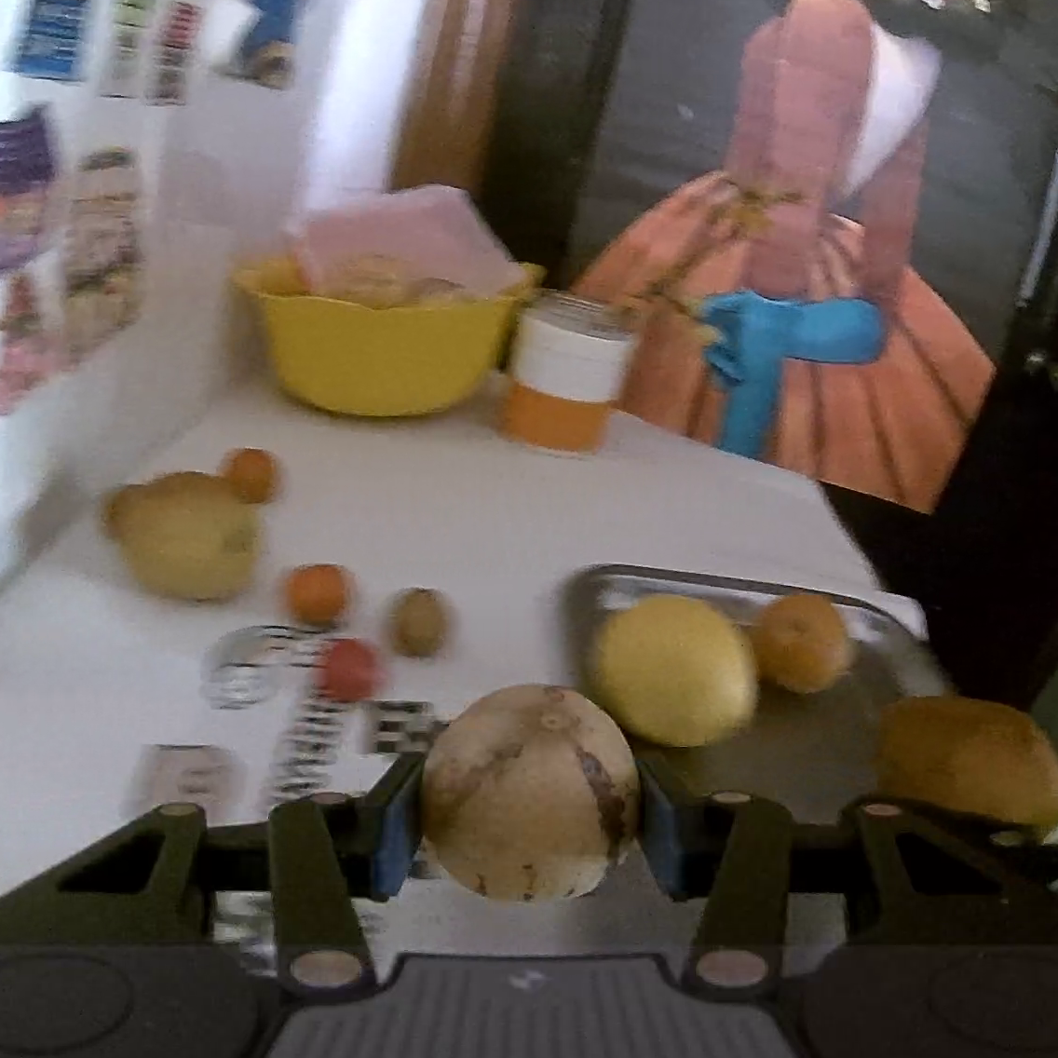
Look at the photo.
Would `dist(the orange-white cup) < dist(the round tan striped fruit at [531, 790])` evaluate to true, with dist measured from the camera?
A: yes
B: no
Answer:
B: no
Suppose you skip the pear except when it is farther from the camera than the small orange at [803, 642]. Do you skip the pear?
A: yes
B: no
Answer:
A: yes
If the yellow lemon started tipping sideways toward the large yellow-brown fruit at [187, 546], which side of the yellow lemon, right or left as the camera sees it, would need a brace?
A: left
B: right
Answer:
A: left
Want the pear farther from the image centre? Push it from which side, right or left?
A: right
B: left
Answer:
B: left
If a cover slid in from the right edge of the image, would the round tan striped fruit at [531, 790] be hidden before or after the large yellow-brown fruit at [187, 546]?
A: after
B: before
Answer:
B: before
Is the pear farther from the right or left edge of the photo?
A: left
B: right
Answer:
A: left
